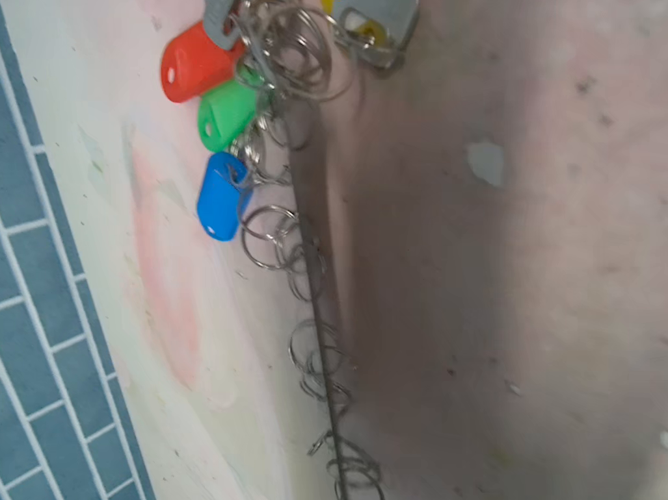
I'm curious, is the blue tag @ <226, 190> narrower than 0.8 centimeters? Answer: no
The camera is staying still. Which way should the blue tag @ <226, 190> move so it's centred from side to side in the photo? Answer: right
